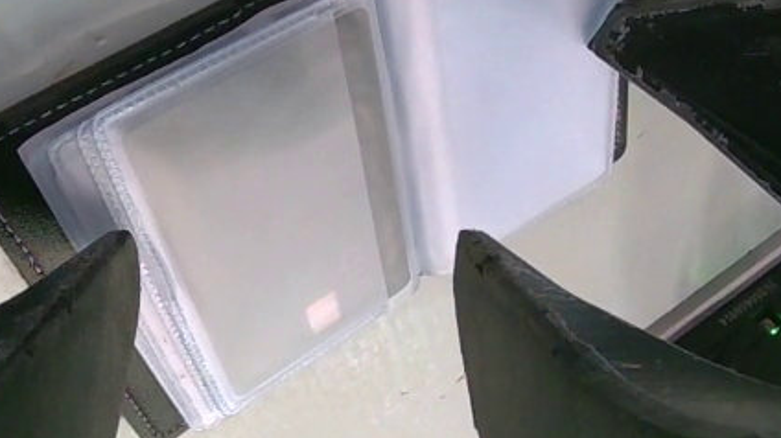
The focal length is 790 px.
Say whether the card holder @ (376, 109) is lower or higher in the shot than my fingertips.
higher

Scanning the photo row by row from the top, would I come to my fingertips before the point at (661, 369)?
yes

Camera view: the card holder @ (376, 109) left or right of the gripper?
right

